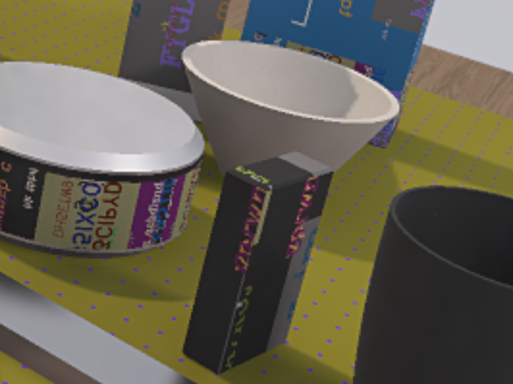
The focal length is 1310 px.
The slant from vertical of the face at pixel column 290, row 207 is 0°.
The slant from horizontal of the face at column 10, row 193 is 90°.
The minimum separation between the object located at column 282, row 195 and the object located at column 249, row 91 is 8.3 centimetres.
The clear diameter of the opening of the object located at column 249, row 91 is 7.6 centimetres.
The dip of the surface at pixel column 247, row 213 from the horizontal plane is 90°.
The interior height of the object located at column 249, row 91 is 3.5 centimetres.
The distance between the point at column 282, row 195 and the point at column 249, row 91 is 18.0 centimetres.
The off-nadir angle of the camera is 69°.
